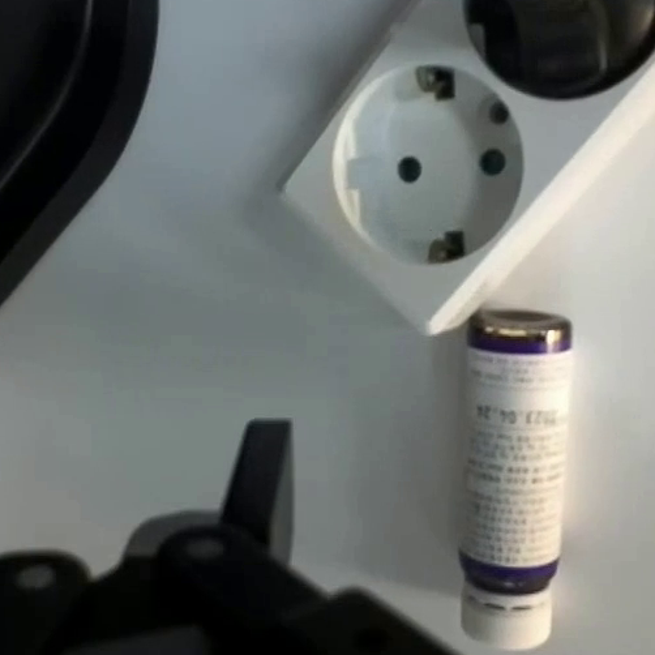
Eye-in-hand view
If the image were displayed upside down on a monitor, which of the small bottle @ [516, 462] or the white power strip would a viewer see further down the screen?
the white power strip
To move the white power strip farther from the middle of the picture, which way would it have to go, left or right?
right
